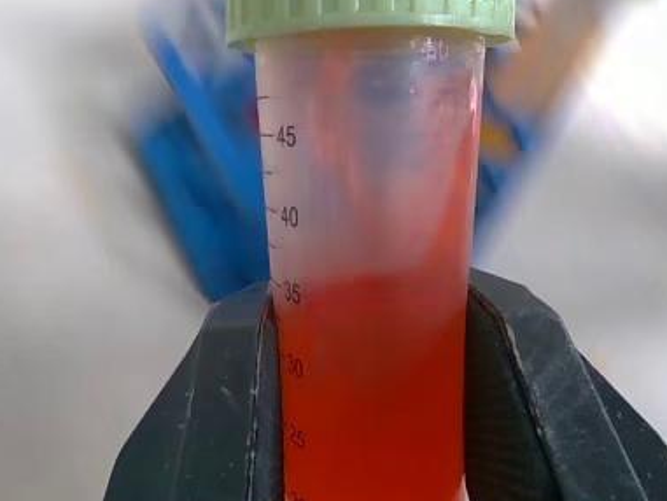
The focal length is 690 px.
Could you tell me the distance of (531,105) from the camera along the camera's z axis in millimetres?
277

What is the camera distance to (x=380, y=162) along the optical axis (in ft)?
0.252

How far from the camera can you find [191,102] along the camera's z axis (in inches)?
8.46

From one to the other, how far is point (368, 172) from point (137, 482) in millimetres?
40

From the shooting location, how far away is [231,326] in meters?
0.082

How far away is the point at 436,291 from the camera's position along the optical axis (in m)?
0.081

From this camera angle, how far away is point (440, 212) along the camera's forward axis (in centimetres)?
8.0

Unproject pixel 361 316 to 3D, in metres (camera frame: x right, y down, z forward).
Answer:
(0.003, 0.007, 0.080)

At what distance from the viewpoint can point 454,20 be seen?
74mm

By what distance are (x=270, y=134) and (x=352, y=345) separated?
0.088ft

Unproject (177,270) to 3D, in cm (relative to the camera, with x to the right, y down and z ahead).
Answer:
(-5.1, 0.6, 22.4)

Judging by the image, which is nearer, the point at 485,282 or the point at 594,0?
the point at 485,282

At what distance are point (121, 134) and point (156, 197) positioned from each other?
32 millimetres

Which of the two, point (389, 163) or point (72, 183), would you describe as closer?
point (389, 163)

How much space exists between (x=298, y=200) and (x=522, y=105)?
218 mm

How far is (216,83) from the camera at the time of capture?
0.729 feet

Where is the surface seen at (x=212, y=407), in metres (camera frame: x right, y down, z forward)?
(-0.012, 0.016, 0.068)

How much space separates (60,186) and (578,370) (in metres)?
0.197

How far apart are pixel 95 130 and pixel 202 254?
69mm

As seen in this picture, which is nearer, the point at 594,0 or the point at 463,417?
the point at 463,417

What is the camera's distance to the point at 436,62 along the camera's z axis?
76mm
